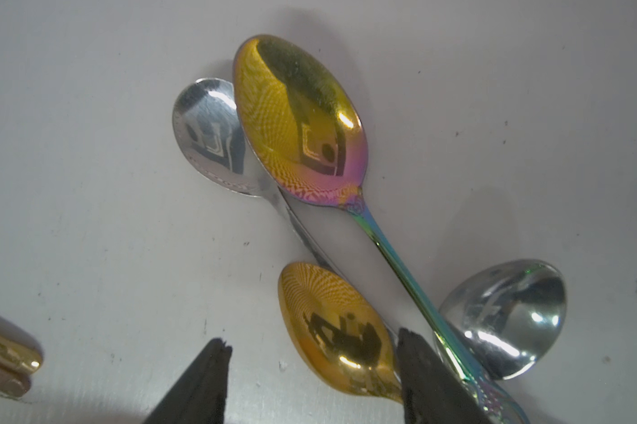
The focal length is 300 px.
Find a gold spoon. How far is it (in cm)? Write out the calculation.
Pixel: (337, 330)
Edge pixels: (302, 359), (377, 314)
Size in pixels = √((377 − 302)² + (359 − 314)²) = 87 px
Real size ≈ 3.3 cm
Depth = focal length × real size / size in pixels = 300 × 3.3 / 87 = 11.4 cm
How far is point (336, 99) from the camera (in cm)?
11.8
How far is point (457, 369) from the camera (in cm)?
11.6
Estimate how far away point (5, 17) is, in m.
0.155
